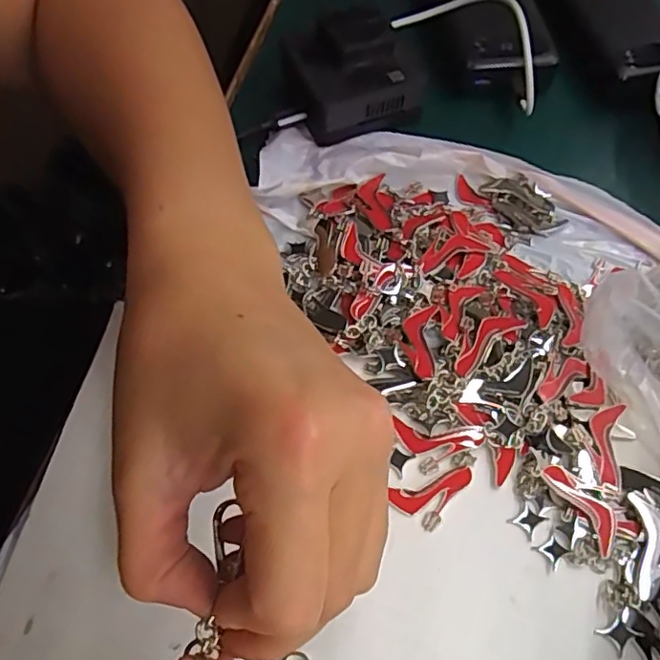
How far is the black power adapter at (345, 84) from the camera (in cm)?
37.9
